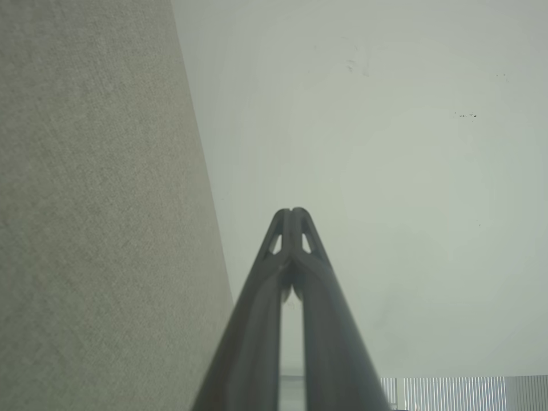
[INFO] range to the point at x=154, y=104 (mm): 268
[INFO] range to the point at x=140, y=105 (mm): 245
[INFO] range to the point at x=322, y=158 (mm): 619
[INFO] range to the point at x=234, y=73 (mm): 529
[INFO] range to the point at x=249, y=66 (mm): 519
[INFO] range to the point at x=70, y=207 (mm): 175
